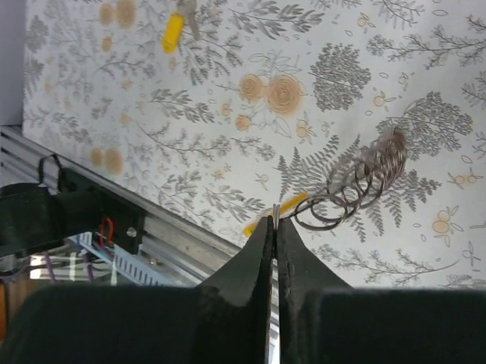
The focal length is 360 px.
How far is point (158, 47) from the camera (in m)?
0.436
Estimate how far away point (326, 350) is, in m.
0.031
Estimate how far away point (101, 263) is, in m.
0.559
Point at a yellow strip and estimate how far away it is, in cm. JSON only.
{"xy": [288, 206], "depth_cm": 37.4}
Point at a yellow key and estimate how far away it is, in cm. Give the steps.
Location: (176, 22)
Opposite edges: (166, 52), (178, 15)
Size in pixels = sqrt((178 - 166)^2 + (52 - 15)^2) = 39 px
True size ≈ 4.5 cm
Depth = focal length * true size / size in pixels = 360 * 4.5 / 39 = 41.5 cm
